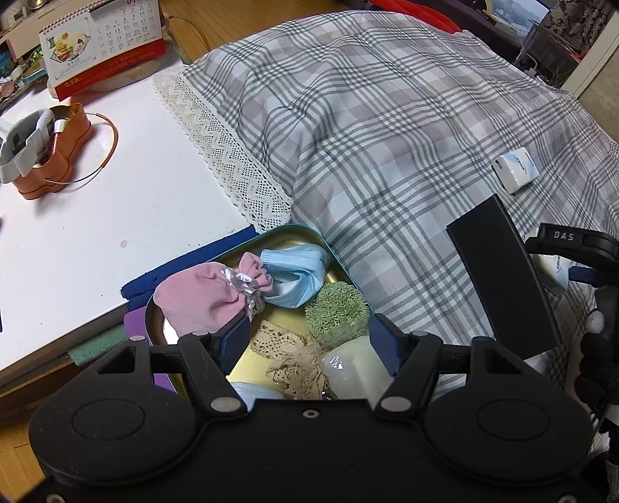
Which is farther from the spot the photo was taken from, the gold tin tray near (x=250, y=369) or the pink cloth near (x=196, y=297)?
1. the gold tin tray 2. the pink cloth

1

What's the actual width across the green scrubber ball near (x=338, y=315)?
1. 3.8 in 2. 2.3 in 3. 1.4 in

2

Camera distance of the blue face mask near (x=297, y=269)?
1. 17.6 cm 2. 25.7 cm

2

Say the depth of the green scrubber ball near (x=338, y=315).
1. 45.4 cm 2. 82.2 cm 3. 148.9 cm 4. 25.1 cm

4

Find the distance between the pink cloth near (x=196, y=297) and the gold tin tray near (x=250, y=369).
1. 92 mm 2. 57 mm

1

